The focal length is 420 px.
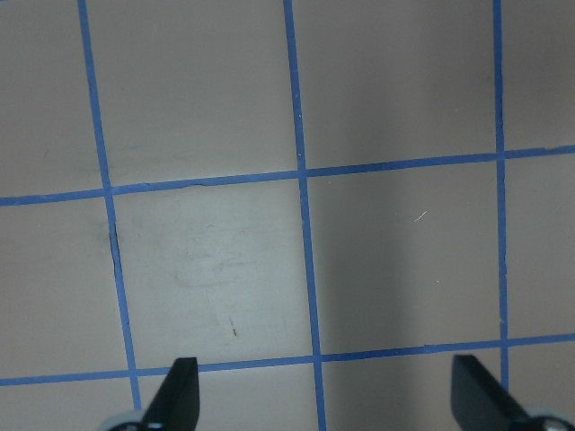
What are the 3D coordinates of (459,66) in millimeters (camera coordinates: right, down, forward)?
(199, -175, 492)

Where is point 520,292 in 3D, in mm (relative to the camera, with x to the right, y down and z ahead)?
(290, 98, 525)

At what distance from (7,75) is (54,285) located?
0.263m

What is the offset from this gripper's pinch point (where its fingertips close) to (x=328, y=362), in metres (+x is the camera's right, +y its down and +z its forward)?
(0.036, 0.133, 0.379)

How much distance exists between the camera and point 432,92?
0.496 metres

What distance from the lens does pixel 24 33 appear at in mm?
491

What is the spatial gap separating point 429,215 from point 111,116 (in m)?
0.406

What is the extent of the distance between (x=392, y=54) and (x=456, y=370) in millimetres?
431

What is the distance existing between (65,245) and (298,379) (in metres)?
0.344

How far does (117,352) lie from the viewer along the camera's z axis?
0.540m

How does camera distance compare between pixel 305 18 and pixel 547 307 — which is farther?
pixel 547 307

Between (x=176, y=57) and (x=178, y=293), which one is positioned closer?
(x=176, y=57)

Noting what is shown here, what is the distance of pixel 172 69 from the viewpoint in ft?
1.625

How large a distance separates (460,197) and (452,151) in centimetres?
5.8

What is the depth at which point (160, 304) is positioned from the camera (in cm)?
53.2

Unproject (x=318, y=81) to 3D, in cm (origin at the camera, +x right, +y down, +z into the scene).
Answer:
(3.2, -15.9, 49.6)

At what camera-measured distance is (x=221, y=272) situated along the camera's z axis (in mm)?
526

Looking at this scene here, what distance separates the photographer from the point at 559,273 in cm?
52.2

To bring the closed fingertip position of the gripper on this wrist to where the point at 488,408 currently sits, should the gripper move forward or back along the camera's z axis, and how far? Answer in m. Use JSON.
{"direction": "back", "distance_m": 0.042}

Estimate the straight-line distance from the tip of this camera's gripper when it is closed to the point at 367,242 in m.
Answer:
0.370

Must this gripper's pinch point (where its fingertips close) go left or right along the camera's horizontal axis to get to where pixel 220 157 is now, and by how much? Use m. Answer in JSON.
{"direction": "left", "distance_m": 0.098}

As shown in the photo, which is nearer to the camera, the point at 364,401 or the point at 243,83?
the point at 243,83

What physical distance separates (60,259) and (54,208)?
0.211 feet

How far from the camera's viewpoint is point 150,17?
48.8cm

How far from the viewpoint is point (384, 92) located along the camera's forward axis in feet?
1.631
